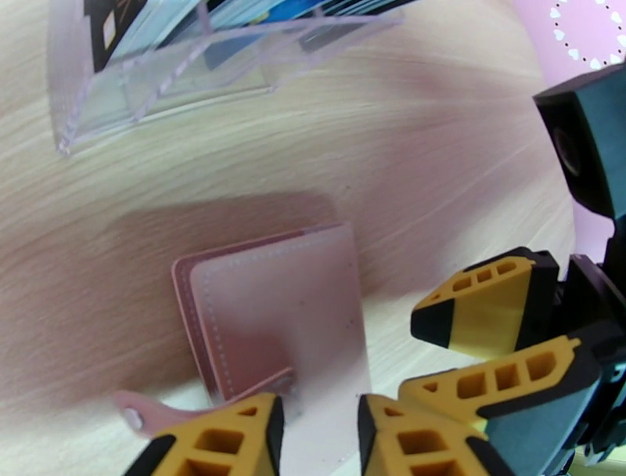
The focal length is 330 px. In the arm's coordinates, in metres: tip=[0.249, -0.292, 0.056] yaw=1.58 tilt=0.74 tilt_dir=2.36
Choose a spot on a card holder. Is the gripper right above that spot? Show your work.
Card holder: at (274, 306)
Going straight down, the gripper lands at: (282, 379)
Gap right in the picture ≈ -0.003 m
Gap up in the picture ≈ 0.028 m
Picture right, in the arm's axes = (cos(yaw), sin(yaw)) = (cos(1.58), sin(1.58)) = (-0.009, 1.000)
Picture up, in the arm's axes = (-sin(yaw), cos(yaw)) = (-1.000, -0.009)
Move = gap right * picture right + gap up * picture up = -0.003 * (-0.009, 1.000) + 0.028 * (-1.000, -0.009) = (-0.028, -0.003) m
New position = tip + move = (0.249, -0.292) + (-0.028, -0.003) = (0.221, -0.295) m
Distance to move = sqrt((-0.028)^2 + (-0.003)^2) = 0.028 m
Lined up (within 0.02 m)? 0.028 >= 0.02, so no
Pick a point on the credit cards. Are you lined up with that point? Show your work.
Credit cards: at (262, 12)
Going straight down, the gripper lands at: (282, 379)
Gap right in the picture ≈ -0.023 m
Gap up in the picture ≈ 0.116 m
Picture right, in the arm's axes = (cos(yaw), sin(yaw)) = (cos(1.58), sin(1.58)) = (-0.009, 1.000)
Picture up, in the arm's axes = (-sin(yaw), cos(yaw)) = (-1.000, -0.009)
Move = gap right * picture right + gap up * picture up = -0.023 * (-0.009, 1.000) + 0.116 * (-1.000, -0.009) = (-0.116, -0.024) m
New position = tip + move = (0.249, -0.292) + (-0.116, -0.024) = (0.133, -0.316) m
Distance to move = sqrt((-0.116)^2 + (-0.024)^2) = 0.118 m
Lined up (within 0.02 m)? 0.118 >= 0.02, so no
